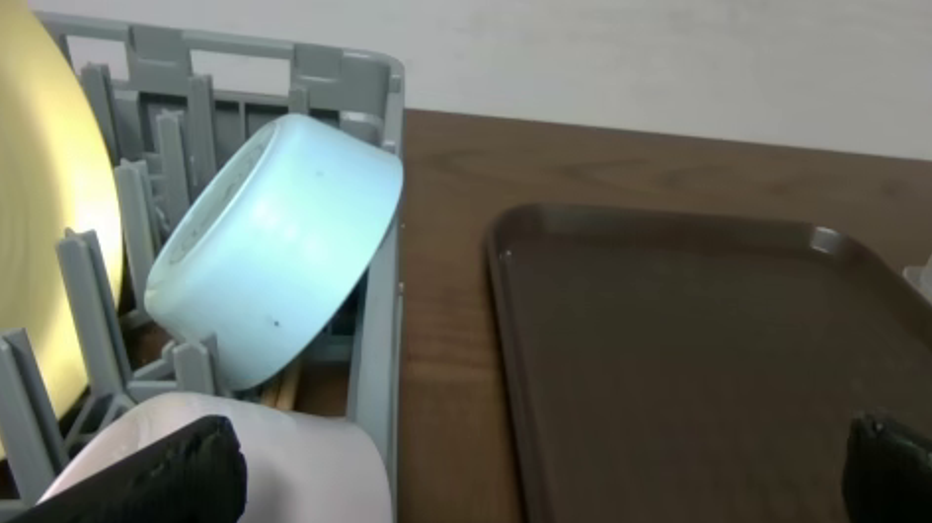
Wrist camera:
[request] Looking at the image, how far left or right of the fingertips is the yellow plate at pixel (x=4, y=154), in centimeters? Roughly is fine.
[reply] Best guess: 21 cm to the left.
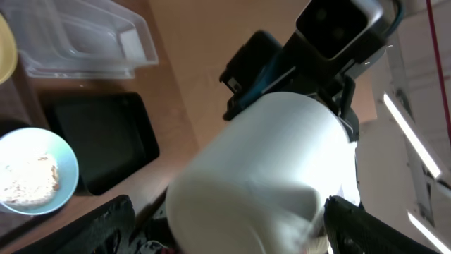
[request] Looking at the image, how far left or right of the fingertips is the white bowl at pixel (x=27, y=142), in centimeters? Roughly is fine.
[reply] Best guess: 30 cm to the left.
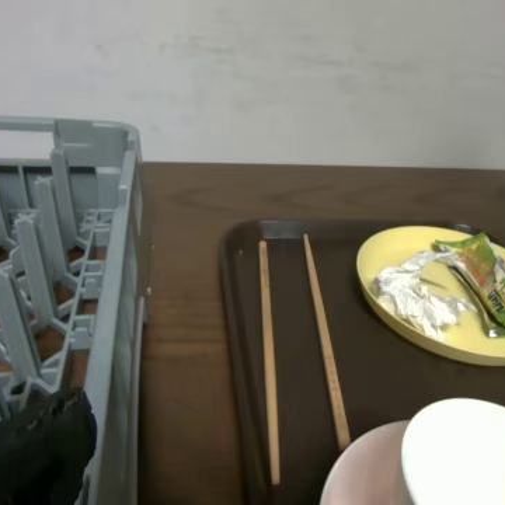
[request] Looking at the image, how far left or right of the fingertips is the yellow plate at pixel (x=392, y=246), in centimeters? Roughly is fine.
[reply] Best guess: 9 cm to the right.
